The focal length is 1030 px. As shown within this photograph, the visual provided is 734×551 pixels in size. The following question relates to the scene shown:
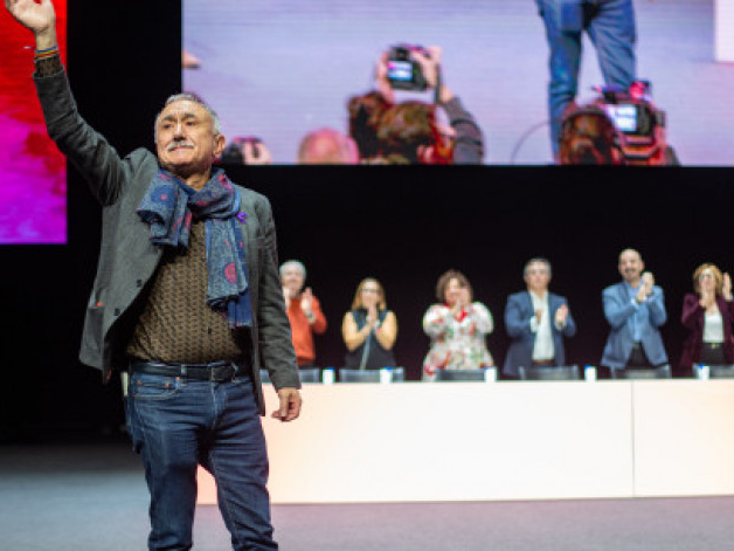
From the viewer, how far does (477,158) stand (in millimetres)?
6329

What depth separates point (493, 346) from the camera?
23.8 feet

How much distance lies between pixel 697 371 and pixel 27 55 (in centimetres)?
412

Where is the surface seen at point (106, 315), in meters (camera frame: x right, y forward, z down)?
(-0.44, 1.75, 0.07)

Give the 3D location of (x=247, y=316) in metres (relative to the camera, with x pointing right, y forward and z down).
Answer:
(-0.21, 1.79, 0.07)

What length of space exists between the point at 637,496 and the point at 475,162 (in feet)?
8.56

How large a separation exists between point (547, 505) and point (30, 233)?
352 cm

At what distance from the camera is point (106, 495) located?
4.55 meters

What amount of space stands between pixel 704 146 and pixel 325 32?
2.45m

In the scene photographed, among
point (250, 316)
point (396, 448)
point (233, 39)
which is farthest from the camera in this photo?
point (233, 39)

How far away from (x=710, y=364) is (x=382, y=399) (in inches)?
81.2

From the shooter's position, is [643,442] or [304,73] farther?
[304,73]

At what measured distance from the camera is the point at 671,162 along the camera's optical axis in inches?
250

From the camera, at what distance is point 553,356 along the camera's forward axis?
5500 mm

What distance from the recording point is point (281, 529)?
3736 millimetres

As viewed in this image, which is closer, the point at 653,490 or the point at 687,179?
the point at 653,490

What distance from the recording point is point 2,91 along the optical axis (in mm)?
6005

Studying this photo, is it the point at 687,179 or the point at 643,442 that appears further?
the point at 687,179

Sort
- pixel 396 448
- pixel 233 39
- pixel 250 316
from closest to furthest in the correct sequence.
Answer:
pixel 250 316 < pixel 396 448 < pixel 233 39

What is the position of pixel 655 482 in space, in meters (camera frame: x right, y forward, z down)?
(1.22, 4.35, 0.88)

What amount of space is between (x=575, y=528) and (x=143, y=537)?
1528 millimetres

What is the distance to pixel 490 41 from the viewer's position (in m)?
6.33

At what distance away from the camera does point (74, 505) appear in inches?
168
